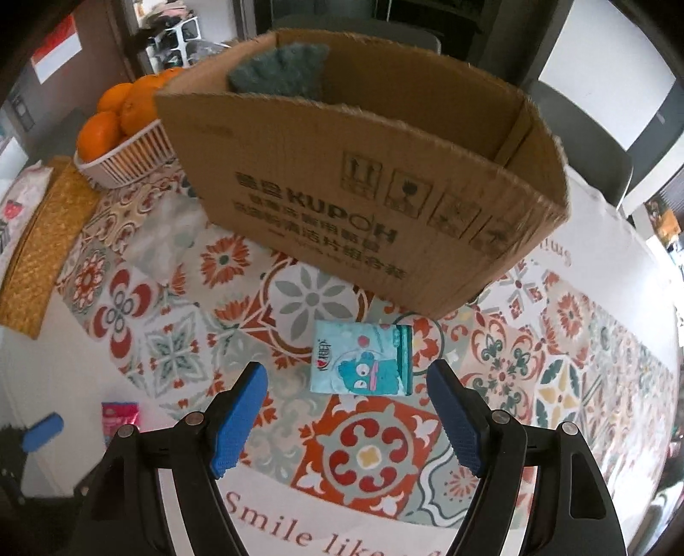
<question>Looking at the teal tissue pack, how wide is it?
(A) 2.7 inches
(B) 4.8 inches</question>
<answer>(A) 2.7 inches</answer>
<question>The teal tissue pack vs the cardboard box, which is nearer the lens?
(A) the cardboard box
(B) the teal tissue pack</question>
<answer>(A) the cardboard box</answer>
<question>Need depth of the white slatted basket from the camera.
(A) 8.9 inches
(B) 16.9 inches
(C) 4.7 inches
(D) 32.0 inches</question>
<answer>(A) 8.9 inches</answer>
